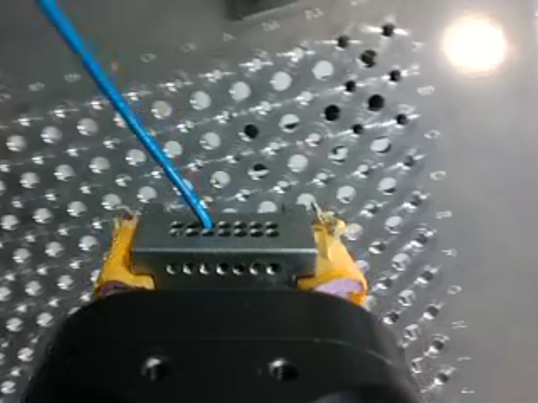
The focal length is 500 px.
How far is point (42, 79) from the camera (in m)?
0.256
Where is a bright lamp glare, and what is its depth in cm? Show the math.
Pixel: (474, 44)
Endpoints: (443, 43), (506, 43)
Size in the image = 506 − 443 = 63 px
True size ≈ 2.9 cm
Distance = focal length × true size ÷ size in the image = 500 × 2.9 ÷ 63 = 23.0 cm
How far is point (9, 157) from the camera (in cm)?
26.9
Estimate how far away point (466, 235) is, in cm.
27.0
